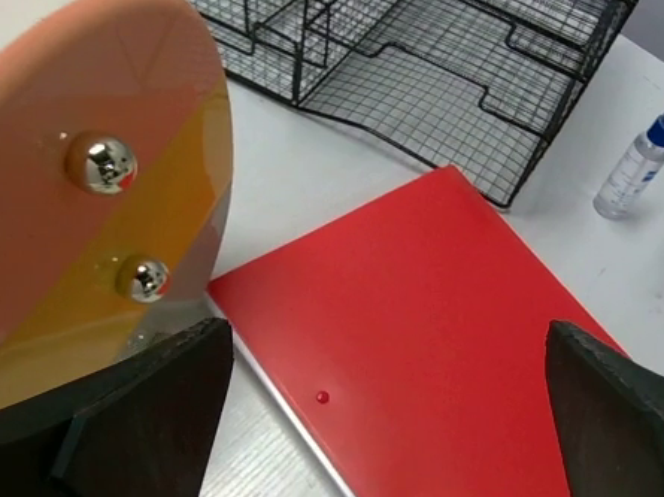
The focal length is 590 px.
* **the small blue-capped bottle seen at (648, 154) left/right of gripper:** right
* **fingertip-to-red folder seen at (396, 323) distance:** 280 mm
* **remaining stroke from fingertips to the small blue-capped bottle seen at (648, 154):** 299 mm
